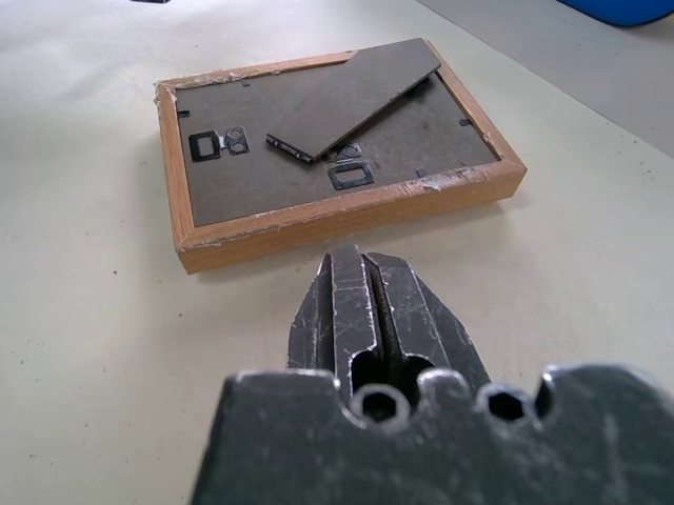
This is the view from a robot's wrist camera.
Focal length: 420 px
Distance between pixel (160, 391) and pixel (443, 317) please
a: 11.8 cm
b: 5.5 cm
a: 11.8 cm
How much distance separates the camera from pixel (451, 249)?
a: 19.3 cm
b: 9.8 cm
a: 19.3 cm
Is pixel (405, 244) in excess of 15 cm from the lens?
a: Yes
b: No
a: Yes
what is the distance from camera to pixel (16, 253) minus the distance to pixel (443, 317)
a: 11.2 cm
b: 5.6 cm
c: 7.9 cm
a: 11.2 cm
What's the depth of pixel (235, 261) in this frame?
a: 17.9 cm
b: 10.4 cm
a: 17.9 cm
Check: pixel (160, 391) nearer than 19 cm to camera?
a: Yes
b: No
a: Yes
